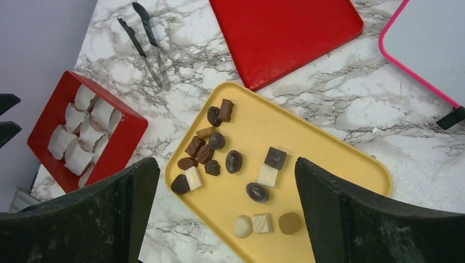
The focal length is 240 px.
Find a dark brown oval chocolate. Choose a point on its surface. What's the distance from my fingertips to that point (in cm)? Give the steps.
Where the fingertips would meet: at (225, 163), depth: about 14.9 cm
Dark brown oval chocolate: at (214, 110), depth: about 41.1 cm
Ahead = object depth - fingertip depth = 41.1 - 14.9 = 26.2 cm
Right of the fingertips: about -2.9 cm
Down from the fingertips: about -5.7 cm
Straight-line distance = sqrt(ahead^2 + right^2 + down^2) = sqrt(26.2^2 + (-2.9)^2 + (-5.7)^2) = 27.0 cm
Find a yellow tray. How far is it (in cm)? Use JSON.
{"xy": [262, 127], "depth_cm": 38.5}
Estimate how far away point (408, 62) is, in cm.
29.6
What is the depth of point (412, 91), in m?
0.312
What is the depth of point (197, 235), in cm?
39.5
